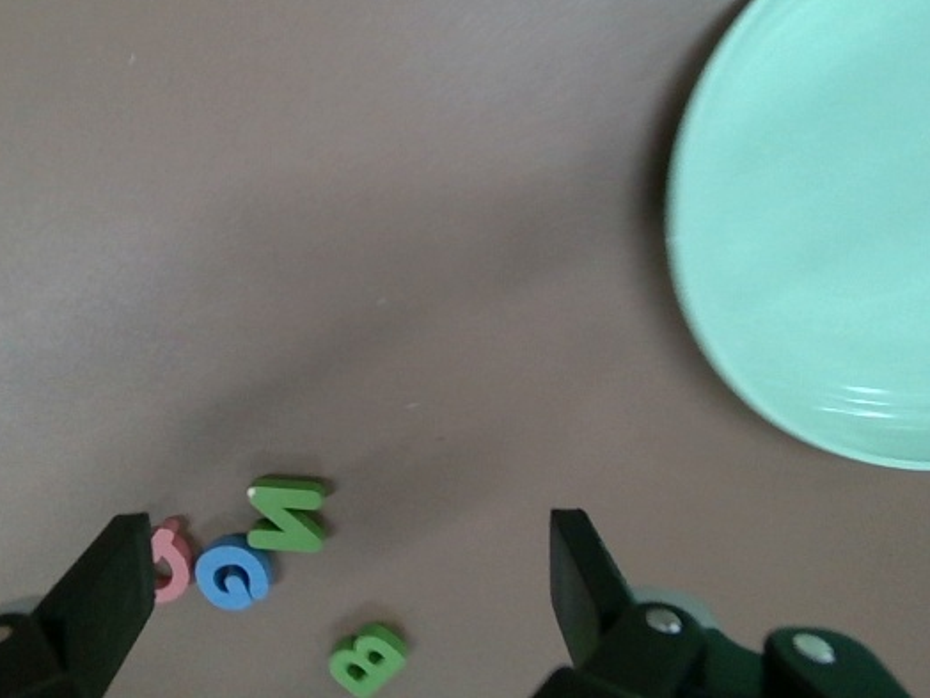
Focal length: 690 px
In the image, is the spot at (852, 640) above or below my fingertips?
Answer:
below
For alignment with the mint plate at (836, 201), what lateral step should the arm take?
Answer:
right 6.8 in
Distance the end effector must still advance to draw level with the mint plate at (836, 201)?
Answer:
3.7 in
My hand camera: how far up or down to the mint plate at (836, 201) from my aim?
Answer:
up 3.0 in
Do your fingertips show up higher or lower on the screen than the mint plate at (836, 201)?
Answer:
lower
